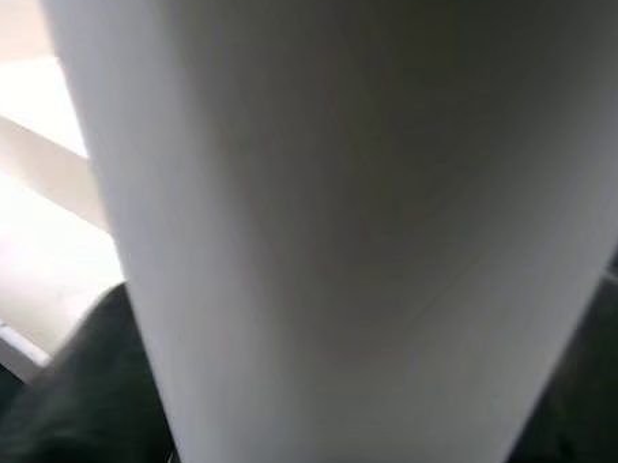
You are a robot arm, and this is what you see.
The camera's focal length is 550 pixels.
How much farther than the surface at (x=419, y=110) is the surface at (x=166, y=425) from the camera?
~0.024 metres

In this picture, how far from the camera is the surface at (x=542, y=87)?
~0.040 metres

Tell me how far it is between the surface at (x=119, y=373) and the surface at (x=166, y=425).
~0.008 metres

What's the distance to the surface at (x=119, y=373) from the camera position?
~0.061 metres

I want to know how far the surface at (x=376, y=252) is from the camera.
~0.047 metres

